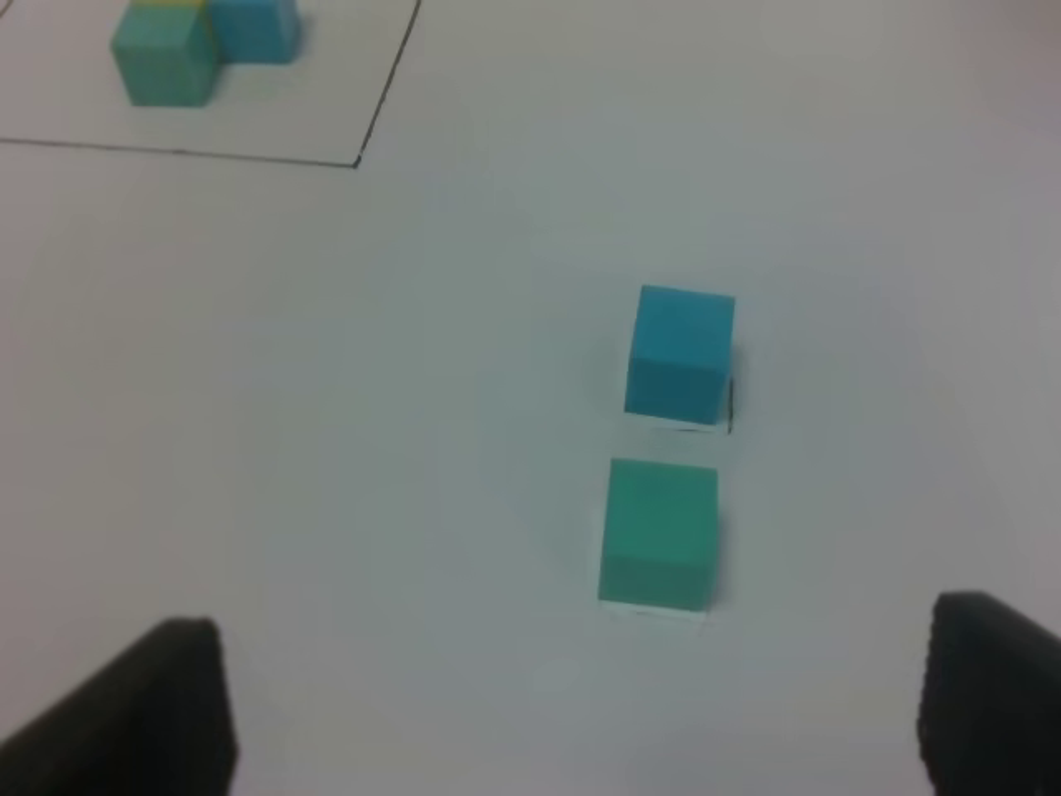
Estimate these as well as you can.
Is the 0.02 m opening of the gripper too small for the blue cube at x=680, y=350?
yep

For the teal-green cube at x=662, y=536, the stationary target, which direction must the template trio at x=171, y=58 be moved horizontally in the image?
right

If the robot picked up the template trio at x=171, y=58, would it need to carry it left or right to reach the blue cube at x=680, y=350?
right

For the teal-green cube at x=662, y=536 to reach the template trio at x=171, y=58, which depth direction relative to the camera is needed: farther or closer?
farther

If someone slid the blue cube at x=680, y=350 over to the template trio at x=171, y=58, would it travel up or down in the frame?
up

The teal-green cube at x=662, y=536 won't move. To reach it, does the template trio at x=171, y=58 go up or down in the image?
down

